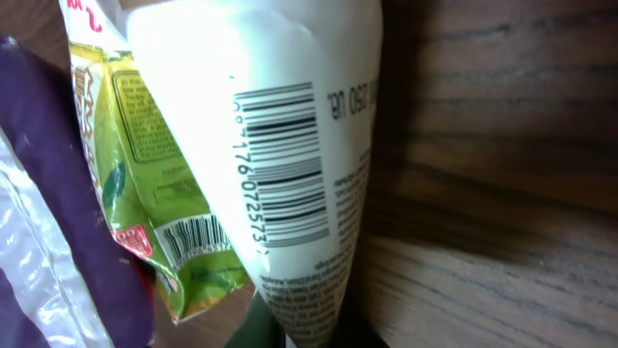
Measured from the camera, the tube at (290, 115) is 2.0 inches away.
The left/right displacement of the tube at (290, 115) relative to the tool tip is 0.1 inches to the left.
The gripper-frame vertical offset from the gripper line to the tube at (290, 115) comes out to 2.3 inches up.
